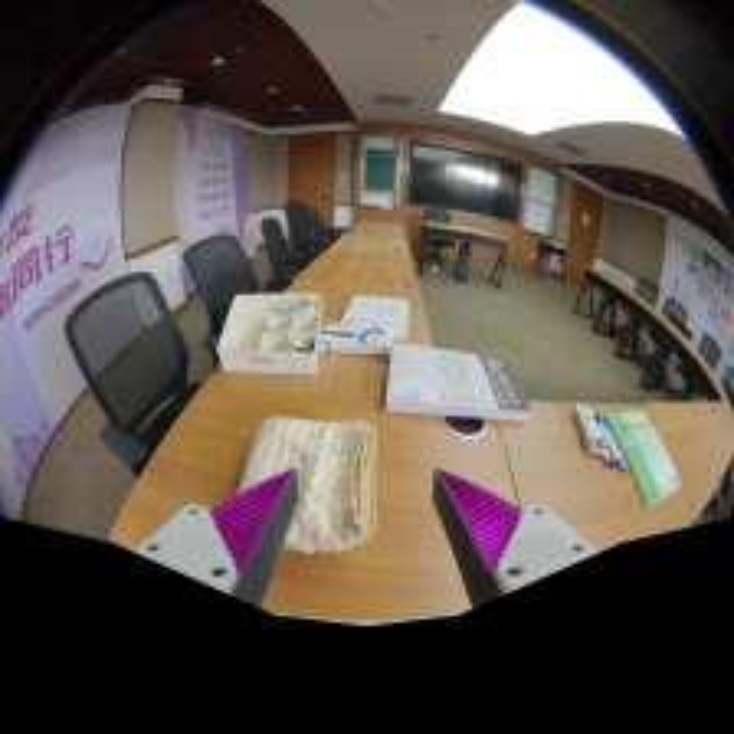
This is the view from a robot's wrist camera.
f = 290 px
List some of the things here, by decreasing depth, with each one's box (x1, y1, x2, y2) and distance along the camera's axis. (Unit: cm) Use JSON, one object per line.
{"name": "wooden door", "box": [564, 180, 603, 282], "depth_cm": 513.4}
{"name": "large black display screen", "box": [410, 144, 521, 223], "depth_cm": 440.1}
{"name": "wooden door", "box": [288, 134, 334, 226], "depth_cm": 438.4}
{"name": "black mesh office chair", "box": [423, 206, 455, 265], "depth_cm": 429.1}
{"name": "black mesh office chair", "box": [305, 206, 347, 246], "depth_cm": 253.4}
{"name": "black mesh office chair", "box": [285, 200, 324, 262], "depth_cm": 235.1}
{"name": "black mesh office chair", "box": [262, 216, 308, 292], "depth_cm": 195.2}
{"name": "black mesh office chair", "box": [184, 236, 259, 364], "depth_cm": 125.5}
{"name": "white paper sheet", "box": [341, 295, 410, 341], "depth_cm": 84.9}
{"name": "white cardboard box", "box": [321, 324, 393, 357], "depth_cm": 65.5}
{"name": "white cardboard box", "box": [216, 292, 324, 374], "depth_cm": 62.2}
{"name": "folded striped towel", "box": [239, 416, 377, 554], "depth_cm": 33.2}

